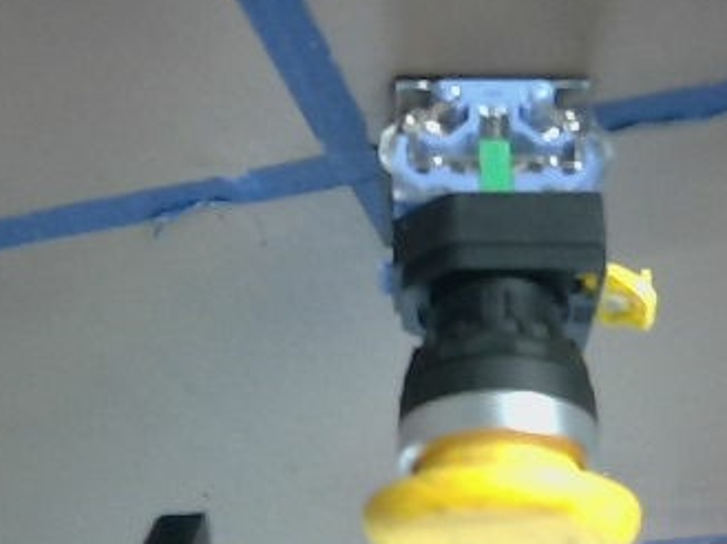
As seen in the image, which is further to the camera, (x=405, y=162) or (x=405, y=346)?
(x=405, y=346)

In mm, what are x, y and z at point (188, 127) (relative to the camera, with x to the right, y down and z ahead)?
(-31, -26, 185)

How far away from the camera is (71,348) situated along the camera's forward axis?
10.14 inches

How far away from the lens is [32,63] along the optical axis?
173mm

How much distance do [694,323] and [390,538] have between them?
12.4 cm

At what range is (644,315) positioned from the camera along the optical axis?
0.542 feet

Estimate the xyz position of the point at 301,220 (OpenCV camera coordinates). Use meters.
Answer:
(-0.012, -0.010, 0.208)

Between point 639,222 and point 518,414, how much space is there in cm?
8.3

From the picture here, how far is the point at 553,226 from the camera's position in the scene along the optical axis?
155mm

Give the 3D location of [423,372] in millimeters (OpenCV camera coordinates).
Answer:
(9, 14, 148)

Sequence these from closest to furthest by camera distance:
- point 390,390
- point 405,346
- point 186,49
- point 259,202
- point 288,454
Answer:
1. point 186,49
2. point 259,202
3. point 405,346
4. point 390,390
5. point 288,454

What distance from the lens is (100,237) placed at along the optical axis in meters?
0.22

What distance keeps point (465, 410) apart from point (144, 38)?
0.261 ft

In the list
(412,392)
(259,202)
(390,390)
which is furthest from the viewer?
(390,390)

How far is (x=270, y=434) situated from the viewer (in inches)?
11.75

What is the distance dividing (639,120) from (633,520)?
0.07 meters

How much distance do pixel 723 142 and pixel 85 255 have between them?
13.1 centimetres

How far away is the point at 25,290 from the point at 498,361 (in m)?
0.13

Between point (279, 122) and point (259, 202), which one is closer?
point (279, 122)

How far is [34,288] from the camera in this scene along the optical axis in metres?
0.23

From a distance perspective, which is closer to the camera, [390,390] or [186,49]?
[186,49]

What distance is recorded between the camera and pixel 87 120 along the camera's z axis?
184mm

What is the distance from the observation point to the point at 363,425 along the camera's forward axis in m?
0.29
